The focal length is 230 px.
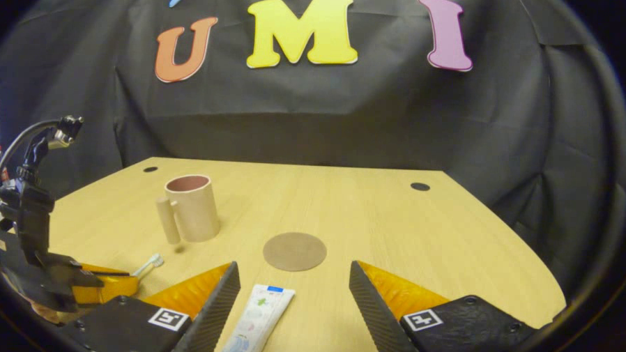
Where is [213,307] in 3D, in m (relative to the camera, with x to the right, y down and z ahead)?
(-0.049, 0.078, 0.087)

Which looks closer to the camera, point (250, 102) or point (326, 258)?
point (326, 258)

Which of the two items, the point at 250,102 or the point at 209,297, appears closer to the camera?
the point at 209,297

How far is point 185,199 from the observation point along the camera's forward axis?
11.29 inches

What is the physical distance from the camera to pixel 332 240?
0.35 m

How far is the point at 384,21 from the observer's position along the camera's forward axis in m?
0.49

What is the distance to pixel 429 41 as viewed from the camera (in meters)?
0.47

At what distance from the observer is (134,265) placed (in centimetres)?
23.3

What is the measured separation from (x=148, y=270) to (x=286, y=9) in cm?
85.6

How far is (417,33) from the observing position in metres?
0.47

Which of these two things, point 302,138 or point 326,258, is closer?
point 326,258

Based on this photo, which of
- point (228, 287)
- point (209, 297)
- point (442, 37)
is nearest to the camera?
point (209, 297)

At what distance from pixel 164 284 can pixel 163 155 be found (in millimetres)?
762

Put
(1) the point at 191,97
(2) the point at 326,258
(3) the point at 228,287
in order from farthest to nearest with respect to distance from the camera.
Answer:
1. (1) the point at 191,97
2. (2) the point at 326,258
3. (3) the point at 228,287

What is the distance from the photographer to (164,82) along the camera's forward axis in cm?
67.5

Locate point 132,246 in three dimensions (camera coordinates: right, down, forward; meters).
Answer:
(-0.306, 0.144, 0.270)

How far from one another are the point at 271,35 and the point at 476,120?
71.9 cm

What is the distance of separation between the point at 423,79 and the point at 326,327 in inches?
26.56

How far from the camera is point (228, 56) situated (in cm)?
62.1

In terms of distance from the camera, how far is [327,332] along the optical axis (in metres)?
0.18

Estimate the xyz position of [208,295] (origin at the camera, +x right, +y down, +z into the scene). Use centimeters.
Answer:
(-5.5, 7.4, 9.5)

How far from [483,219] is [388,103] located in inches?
17.05

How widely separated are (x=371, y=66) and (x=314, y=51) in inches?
7.07
